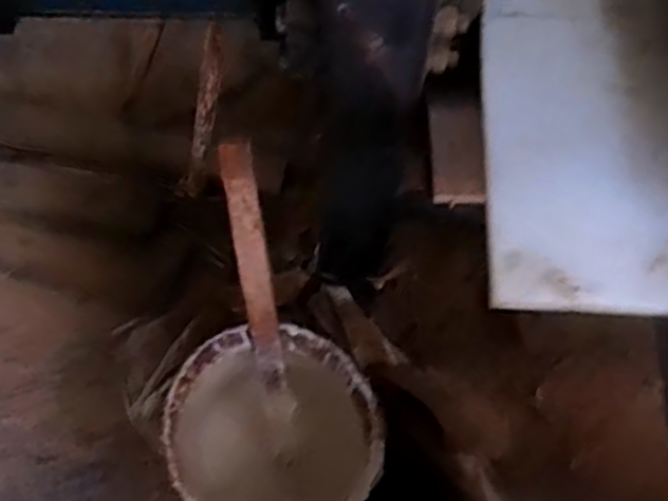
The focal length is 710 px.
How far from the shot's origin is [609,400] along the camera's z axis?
4.377ft

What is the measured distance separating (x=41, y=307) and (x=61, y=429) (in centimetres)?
27.8

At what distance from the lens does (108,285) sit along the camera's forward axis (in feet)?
4.88

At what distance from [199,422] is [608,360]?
76.9cm

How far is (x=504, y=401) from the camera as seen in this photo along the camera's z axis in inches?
54.61

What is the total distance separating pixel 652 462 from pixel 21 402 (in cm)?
117.4

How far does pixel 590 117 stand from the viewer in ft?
2.01

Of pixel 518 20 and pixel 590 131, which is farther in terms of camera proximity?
pixel 518 20

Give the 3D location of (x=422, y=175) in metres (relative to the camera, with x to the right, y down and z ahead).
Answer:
(0.105, -0.089, 0.849)

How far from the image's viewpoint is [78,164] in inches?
61.28

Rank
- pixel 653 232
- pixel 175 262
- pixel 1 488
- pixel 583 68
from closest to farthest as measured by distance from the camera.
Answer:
pixel 653 232
pixel 583 68
pixel 1 488
pixel 175 262

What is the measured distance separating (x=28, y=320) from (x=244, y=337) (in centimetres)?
68.0

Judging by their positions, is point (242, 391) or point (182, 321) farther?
point (182, 321)

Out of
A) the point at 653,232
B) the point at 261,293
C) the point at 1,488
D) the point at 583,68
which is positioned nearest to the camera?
the point at 653,232

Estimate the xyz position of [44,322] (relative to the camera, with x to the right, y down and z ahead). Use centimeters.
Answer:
(-59.8, 15.0, 144.7)

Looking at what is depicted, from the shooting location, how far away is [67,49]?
4.877 ft

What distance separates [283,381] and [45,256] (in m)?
0.77

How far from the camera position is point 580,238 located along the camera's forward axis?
568 mm

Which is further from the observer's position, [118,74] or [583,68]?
[118,74]

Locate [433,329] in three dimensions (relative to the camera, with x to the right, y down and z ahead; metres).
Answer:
(0.197, 0.156, 1.413)

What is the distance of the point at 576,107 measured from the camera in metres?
0.62

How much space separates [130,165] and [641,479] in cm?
119.1

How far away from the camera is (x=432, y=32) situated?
619 millimetres
